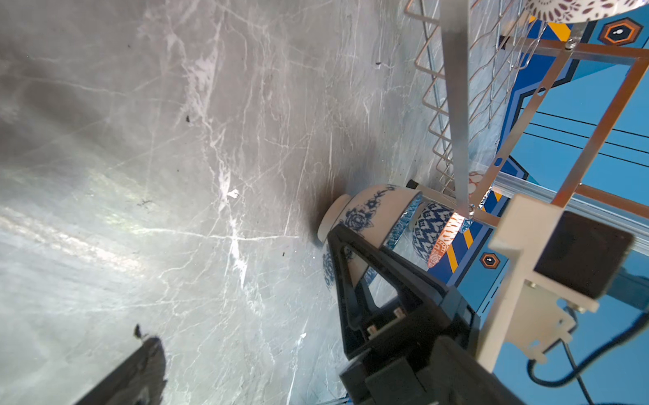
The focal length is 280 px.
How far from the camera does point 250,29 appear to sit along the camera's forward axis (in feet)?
0.45

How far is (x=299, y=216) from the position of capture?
0.24 m

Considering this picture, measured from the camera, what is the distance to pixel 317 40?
0.17 metres

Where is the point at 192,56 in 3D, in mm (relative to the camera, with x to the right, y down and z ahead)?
(-61, -63, 121)

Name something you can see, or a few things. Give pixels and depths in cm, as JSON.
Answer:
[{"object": "blue-white floral bowl", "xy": [368, 215], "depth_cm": 21.3}]

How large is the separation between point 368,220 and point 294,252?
8.2 cm

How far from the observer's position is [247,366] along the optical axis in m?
0.28

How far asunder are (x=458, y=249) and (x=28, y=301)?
2.975 ft

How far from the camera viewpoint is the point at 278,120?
0.17 meters

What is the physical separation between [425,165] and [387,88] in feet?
0.63

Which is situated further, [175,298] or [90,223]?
[175,298]

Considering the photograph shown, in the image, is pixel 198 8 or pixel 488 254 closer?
pixel 198 8

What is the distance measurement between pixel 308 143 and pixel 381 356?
0.14m

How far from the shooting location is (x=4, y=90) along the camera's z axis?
8.2 centimetres

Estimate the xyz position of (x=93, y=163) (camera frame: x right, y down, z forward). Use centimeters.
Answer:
(-9.9, -1.6, 11.0)

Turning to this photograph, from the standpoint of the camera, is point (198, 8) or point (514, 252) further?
point (514, 252)

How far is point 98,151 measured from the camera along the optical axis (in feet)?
0.36

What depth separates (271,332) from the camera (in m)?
0.29
